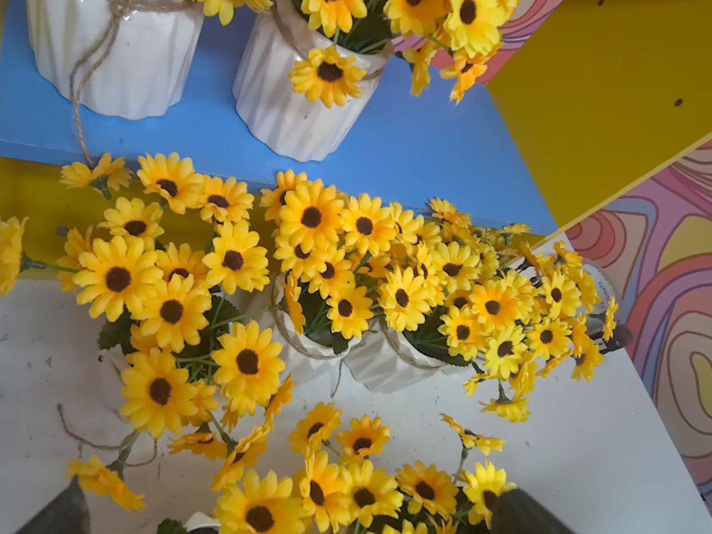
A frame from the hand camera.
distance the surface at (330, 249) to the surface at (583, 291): 248 millimetres
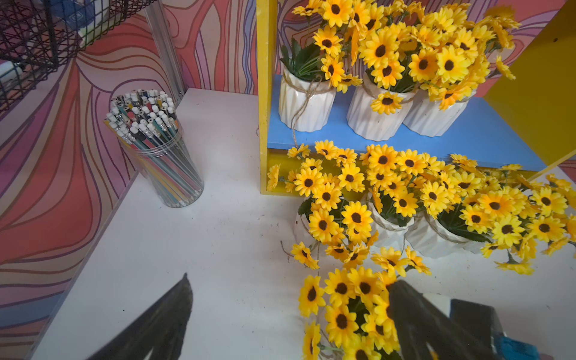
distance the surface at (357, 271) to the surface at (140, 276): 334 millimetres
